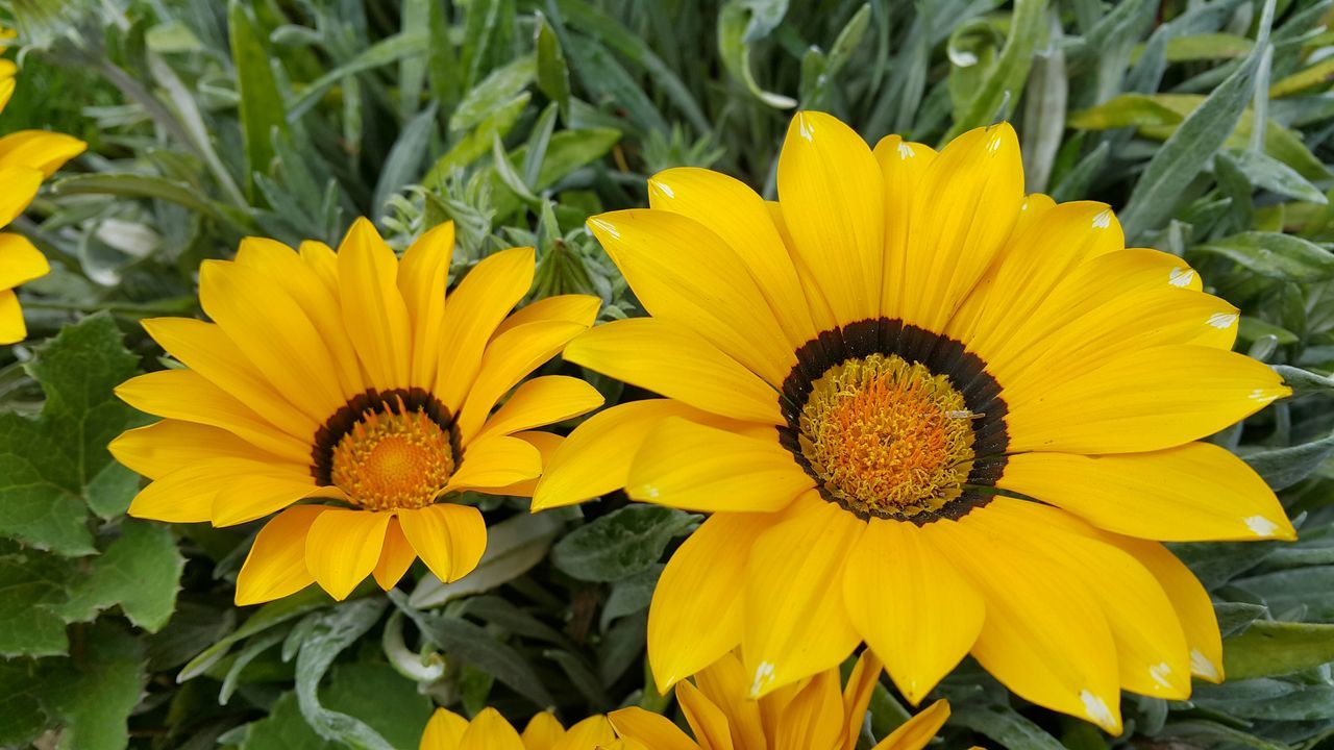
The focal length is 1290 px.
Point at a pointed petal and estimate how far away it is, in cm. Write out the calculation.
Position in the image: (834, 211)
Endpoints: (810, 113), (861, 318)
Apparent size = √((861 - 810)² + (318 - 113)²) = 211 px
True size ≈ 2.8 cm
Depth = focal length · true size / apparent size = 1290 · 2.8 / 211 = 17.1 cm
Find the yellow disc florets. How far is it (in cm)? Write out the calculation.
Position in the image: (887, 436)
Endpoints: (806, 400), (967, 473)
Apparent size = √((967 - 806)² + (473 - 400)²) = 177 px
True size ≈ 2.5 cm
Depth = focal length · true size / apparent size = 1290 · 2.5 / 177 = 18.2 cm
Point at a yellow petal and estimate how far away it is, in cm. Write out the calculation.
Position in the image: (1156, 492)
Endpoints: (1006, 473), (1281, 507)
Apparent size = √((1281 - 1006)² + (507 - 473)²) = 277 px
True size ≈ 3.3 cm
Depth = focal length · true size / apparent size = 1290 · 3.3 / 277 = 15.4 cm
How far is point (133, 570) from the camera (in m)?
0.201
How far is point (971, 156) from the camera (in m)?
0.173
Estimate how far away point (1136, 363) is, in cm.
16.1
